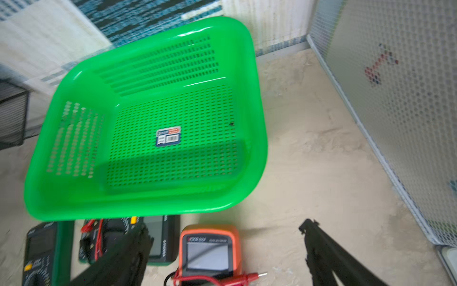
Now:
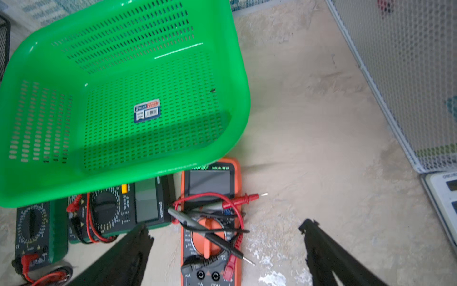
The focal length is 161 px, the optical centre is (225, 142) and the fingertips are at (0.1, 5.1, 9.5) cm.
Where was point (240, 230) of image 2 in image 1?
out of view
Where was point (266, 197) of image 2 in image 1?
[269, 267]
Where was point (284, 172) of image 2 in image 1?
[286, 238]
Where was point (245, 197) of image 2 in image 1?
[243, 277]
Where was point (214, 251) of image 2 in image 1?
out of view
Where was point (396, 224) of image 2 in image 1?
out of view
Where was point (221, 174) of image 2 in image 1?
[218, 247]
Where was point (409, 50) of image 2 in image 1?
[402, 122]
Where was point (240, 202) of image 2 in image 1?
[238, 283]
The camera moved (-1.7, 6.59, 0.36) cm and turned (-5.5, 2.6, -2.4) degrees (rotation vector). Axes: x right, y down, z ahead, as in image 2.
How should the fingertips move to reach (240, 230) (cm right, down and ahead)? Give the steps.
Match in image 1: out of view, so can't triangulate
Estimated depth ≈ 19.7 cm
Right of the camera ≈ 1.8 cm
Down from the camera ≈ 10.2 cm
From the fingertips = (right, down, depth) − fingertips = (1.8, 10.2, 19.7) − (0.1, 5.1, 9.5) = (1.7, 5.1, 10.2) cm
If I closed now, would that point be between the fingertips? no
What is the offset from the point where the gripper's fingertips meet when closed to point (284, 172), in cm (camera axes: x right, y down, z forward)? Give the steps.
Match in image 1: (286, 238)
Lens distortion: small, but non-square pixels can throw off triangulation
Estimated depth ≈ 24.0 cm
Right of the camera ≈ 8.8 cm
Down from the camera ≈ 4.3 cm
From the fingertips = (right, down, depth) − fingertips = (8.8, 4.3, 24.0) − (0.1, 5.1, 9.5) = (8.7, -0.8, 14.5) cm
If I closed now, would that point be between the fingertips? no
